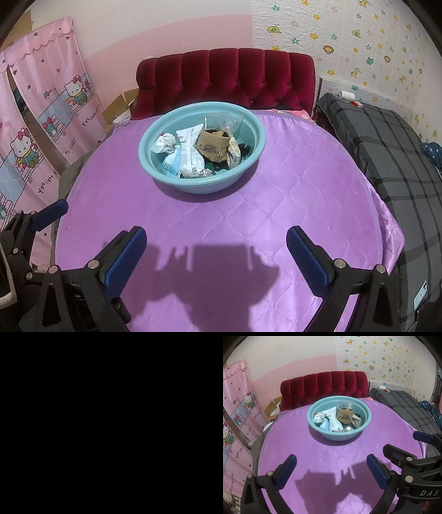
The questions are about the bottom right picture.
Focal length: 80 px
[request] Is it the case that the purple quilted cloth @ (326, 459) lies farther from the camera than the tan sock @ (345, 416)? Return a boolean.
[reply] False
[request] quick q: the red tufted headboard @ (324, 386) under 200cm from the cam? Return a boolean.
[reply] True
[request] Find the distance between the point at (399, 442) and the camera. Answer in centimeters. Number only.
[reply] 30.2
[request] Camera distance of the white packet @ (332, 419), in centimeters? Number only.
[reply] 35.5
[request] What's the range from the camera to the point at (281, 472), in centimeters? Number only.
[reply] 7.0
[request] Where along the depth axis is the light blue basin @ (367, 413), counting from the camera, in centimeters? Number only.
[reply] 32.1
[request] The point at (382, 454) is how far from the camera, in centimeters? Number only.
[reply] 28.3
